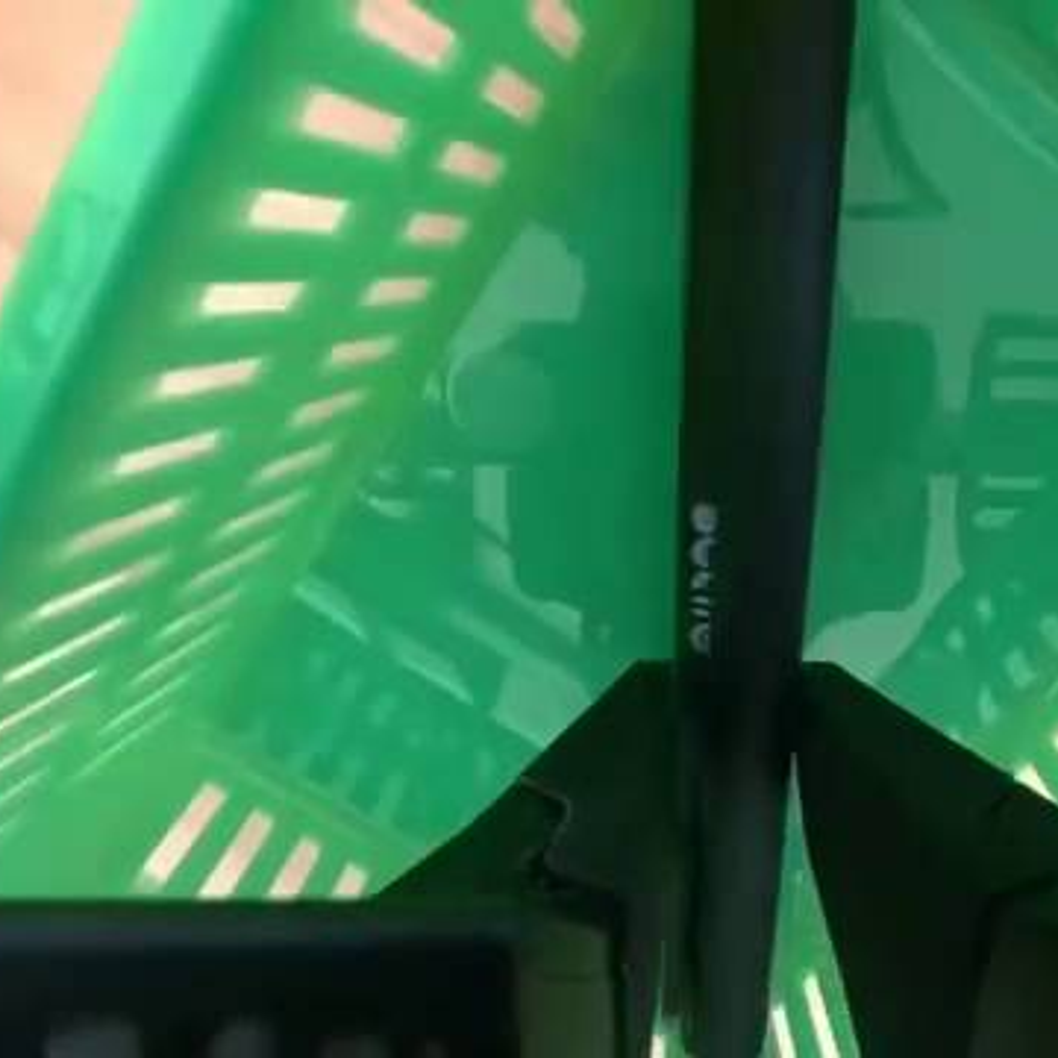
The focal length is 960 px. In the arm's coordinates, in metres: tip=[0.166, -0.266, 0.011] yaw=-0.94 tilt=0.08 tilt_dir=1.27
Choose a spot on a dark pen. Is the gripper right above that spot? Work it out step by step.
Dark pen: pixel (733, 442)
Where the gripper would land: (743, 694)
Offset right in the picture ≈ -0.002 m
Offset up in the picture ≈ 0.033 m
Picture right, in the arm's axes = (cos(yaw), sin(yaw)) = (cos(-0.94), sin(-0.94)) = (0.590, -0.808)
Picture up, in the arm's axes = (-sin(yaw), cos(yaw)) = (0.808, 0.590)
Move = offset right × picture right + offset up × picture up = -0.002 × (0.590, -0.808) + 0.033 × (0.808, 0.590) = (0.025, 0.021) m
New position = tip + move = (0.166, -0.266) + (0.025, 0.021) = (0.191, -0.245) m
Distance to move = √(0.025² + 0.021²) = 0.033 m
Lined up (within 0.02 m)? 0.033 ≥ 0.02, so no
